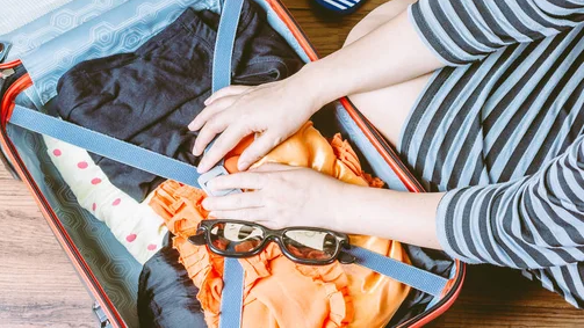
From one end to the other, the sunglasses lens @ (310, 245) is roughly 49 mm.
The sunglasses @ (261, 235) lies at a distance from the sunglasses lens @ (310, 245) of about 44 mm.
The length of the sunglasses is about 149 mm.
